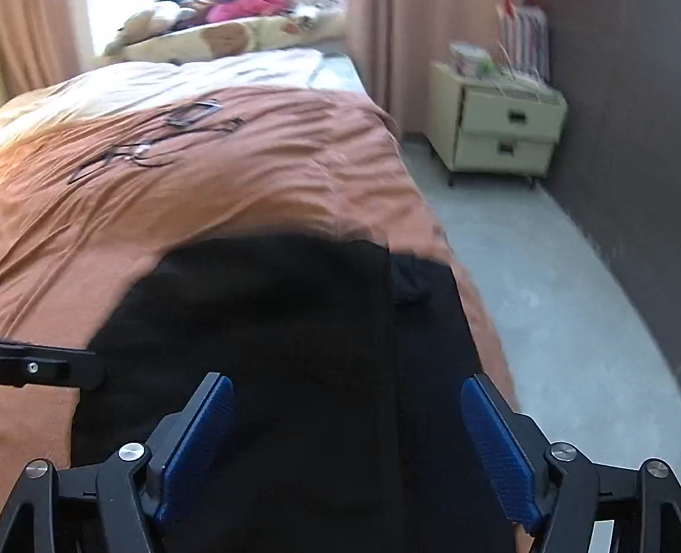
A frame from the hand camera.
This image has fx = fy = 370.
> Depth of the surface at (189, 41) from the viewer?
1294 mm.
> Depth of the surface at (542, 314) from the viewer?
914 mm.
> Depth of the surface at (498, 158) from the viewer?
1265 mm.
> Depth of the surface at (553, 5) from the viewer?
1022 mm.
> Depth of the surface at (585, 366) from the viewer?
778 mm.
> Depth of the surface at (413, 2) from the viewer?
1056 mm.
